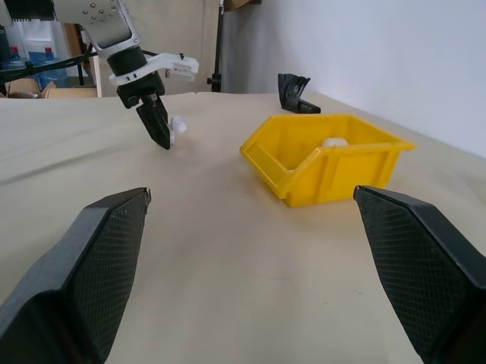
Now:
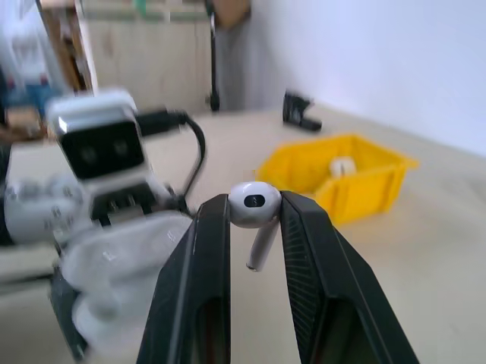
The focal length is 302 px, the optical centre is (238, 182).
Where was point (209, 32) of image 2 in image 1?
[218, 8]
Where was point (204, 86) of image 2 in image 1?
[208, 68]
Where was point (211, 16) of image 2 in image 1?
out of view
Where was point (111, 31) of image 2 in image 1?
out of view
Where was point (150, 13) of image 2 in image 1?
out of view
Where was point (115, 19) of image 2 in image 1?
out of view
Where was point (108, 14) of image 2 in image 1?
out of view
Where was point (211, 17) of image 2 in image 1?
out of view
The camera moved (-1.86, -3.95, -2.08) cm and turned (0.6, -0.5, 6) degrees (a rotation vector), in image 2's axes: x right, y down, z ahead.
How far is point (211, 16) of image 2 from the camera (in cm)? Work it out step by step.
In image 1: out of view, so can't triangulate
Depth by eye ≈ 98.3 cm
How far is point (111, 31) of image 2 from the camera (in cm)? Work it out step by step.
In image 1: out of view, so can't triangulate
Depth by eye ≈ 87.7 cm
